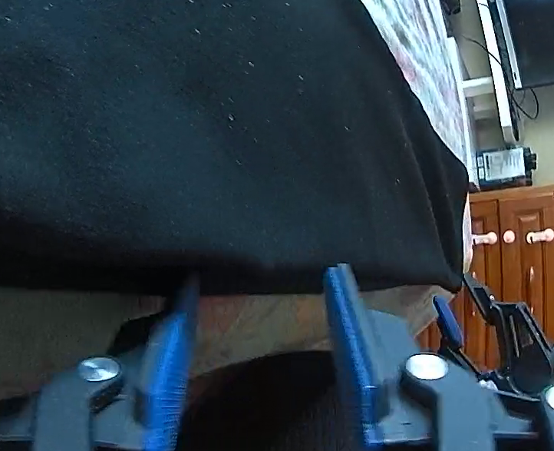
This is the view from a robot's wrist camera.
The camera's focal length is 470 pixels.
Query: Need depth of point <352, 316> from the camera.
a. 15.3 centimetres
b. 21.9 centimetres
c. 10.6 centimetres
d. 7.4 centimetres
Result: c
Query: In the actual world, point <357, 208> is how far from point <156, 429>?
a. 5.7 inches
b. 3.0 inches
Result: a
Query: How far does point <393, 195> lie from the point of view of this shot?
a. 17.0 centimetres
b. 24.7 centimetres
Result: b
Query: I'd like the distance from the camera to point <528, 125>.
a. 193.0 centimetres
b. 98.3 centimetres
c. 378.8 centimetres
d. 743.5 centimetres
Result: a
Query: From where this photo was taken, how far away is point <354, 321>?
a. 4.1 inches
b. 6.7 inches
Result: a
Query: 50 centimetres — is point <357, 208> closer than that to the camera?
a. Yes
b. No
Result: a
